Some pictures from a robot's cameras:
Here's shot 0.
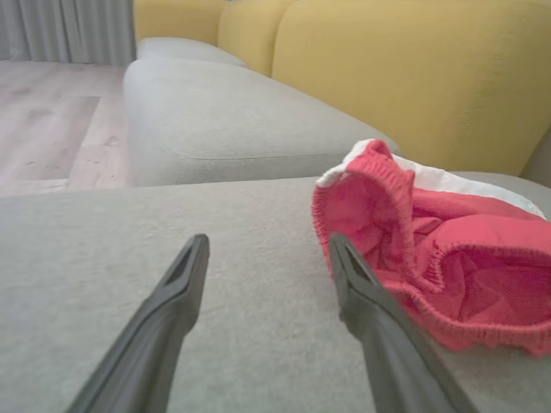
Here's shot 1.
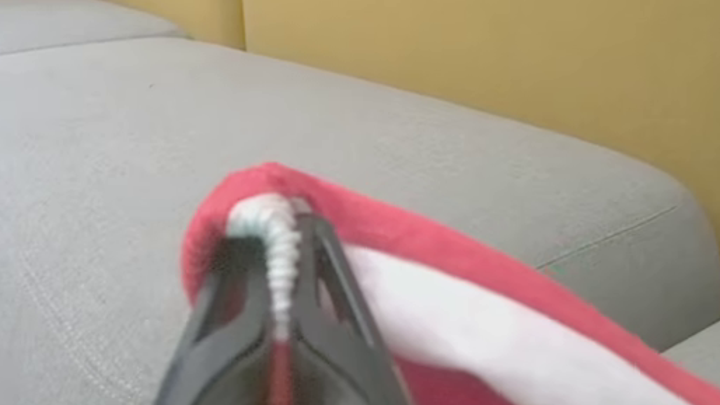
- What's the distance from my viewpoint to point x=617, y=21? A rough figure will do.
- around 28 in
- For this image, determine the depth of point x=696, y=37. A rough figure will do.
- around 26 in
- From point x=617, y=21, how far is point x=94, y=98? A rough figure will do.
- around 23 in
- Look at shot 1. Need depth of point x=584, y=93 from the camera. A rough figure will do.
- around 30 in
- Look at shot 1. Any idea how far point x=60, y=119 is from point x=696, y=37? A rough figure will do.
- around 25 in
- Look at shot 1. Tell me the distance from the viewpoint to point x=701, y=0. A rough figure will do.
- around 25 in
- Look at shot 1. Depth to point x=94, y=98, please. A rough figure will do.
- around 31 in
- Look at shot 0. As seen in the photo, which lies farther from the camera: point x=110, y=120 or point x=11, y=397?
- point x=110, y=120
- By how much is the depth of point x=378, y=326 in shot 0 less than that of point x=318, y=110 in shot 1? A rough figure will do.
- 27 in
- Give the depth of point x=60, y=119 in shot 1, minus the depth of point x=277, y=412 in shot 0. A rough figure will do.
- 24 in
